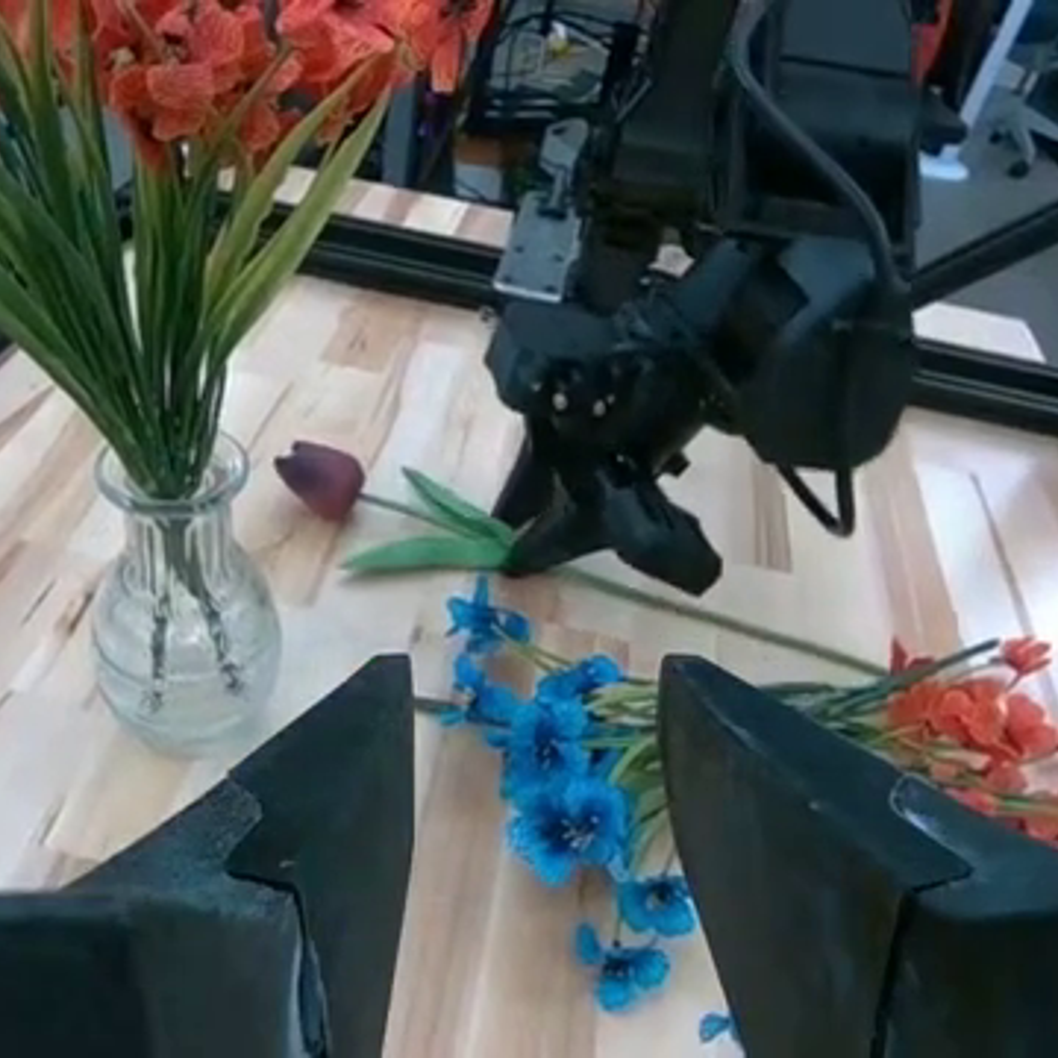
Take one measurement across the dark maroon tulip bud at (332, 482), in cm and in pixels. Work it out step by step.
Real size ~ 4.5 cm
Opposite edges: (294, 444), (354, 504)
Apparent size = sqrt((354 - 294)**2 + (504 - 444)**2) = 85 px
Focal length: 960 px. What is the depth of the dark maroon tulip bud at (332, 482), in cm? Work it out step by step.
Distance = focal length * real size / apparent size = 960 * 4.5 / 85 = 50.8 cm
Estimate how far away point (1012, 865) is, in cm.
6.1
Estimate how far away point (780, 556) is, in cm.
54.1
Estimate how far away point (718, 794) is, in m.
0.09
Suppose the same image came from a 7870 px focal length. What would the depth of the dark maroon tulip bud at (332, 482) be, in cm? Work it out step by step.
Distance = focal length * real size / apparent size = 7870 * 4.5 / 85 = 416.6 cm
